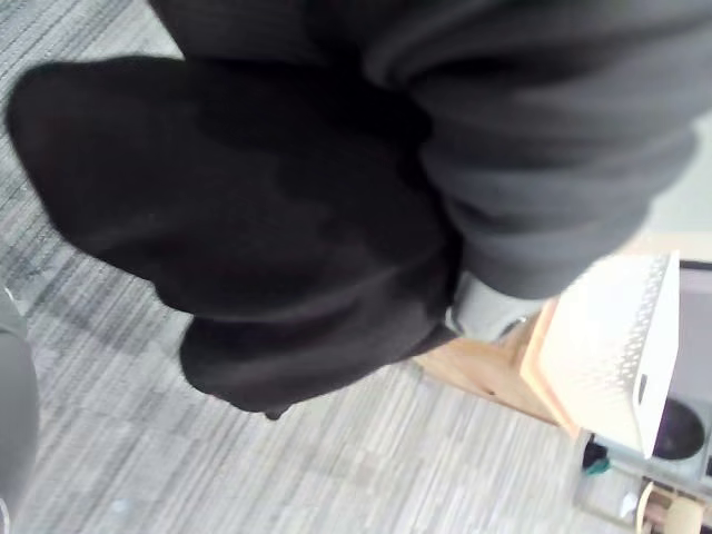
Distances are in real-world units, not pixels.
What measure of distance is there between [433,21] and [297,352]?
7.1 cm

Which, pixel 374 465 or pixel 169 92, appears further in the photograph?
pixel 374 465

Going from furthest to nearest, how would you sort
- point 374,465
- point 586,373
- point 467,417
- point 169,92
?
point 467,417
point 374,465
point 586,373
point 169,92

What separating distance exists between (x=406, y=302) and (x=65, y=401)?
2.118 ft

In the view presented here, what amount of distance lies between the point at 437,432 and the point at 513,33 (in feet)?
4.405

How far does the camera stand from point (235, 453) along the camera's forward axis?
69.4 centimetres

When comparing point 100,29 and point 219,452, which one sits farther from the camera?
point 219,452

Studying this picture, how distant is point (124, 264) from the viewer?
0.058 metres

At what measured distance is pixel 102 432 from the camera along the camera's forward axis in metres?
0.535

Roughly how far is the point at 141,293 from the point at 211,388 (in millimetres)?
567

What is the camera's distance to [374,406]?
96.8cm

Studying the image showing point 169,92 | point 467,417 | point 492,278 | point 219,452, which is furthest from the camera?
point 467,417

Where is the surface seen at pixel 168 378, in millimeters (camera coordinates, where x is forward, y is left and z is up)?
(592, 346, -176)

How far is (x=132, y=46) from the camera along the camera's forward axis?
52.4cm

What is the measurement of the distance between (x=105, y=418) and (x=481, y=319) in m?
0.666

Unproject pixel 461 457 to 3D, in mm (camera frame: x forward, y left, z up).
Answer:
(1368, -383, -725)

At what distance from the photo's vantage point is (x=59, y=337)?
1.614 ft

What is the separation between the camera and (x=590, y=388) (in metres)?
0.481

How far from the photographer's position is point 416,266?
7.3cm

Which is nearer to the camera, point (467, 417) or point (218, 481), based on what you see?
point (218, 481)

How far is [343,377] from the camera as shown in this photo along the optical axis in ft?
0.326

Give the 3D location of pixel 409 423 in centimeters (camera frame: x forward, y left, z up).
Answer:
(109.8, -14.2, -47.2)

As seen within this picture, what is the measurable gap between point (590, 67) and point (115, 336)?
0.662 meters
